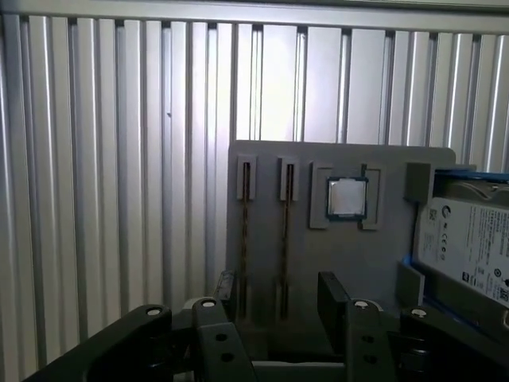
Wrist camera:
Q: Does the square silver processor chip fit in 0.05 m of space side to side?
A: yes
